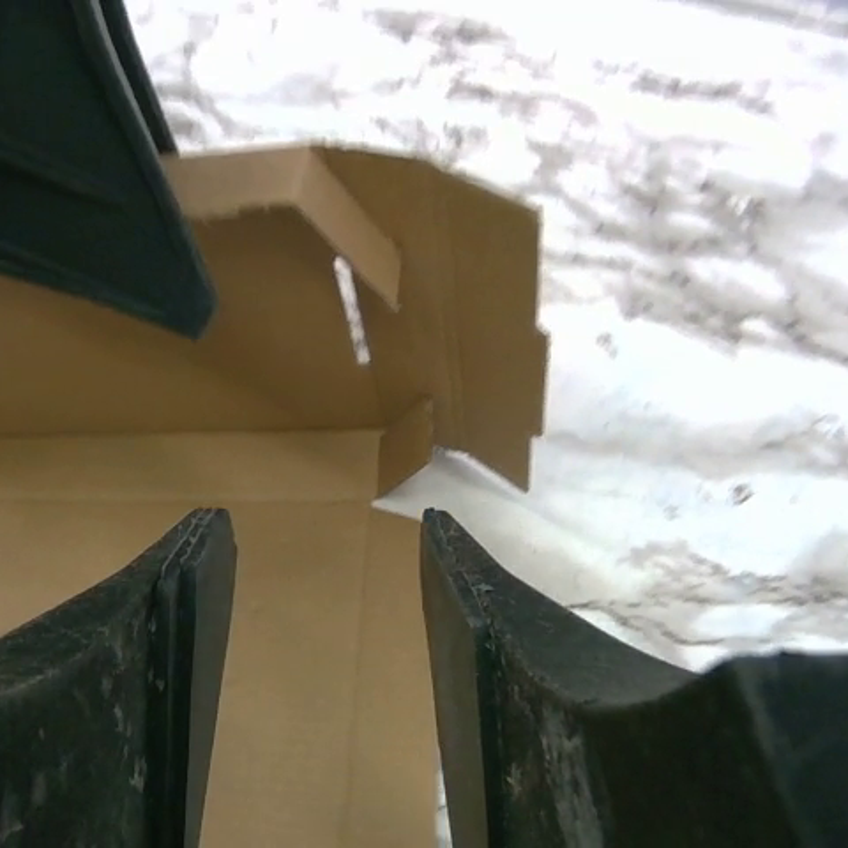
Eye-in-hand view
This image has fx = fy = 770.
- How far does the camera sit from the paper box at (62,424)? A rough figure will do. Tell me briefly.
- It's roughly 316 millimetres from the lens.
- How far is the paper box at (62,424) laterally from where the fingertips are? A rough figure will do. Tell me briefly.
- For the paper box at (62,424): 114 millimetres to the left.
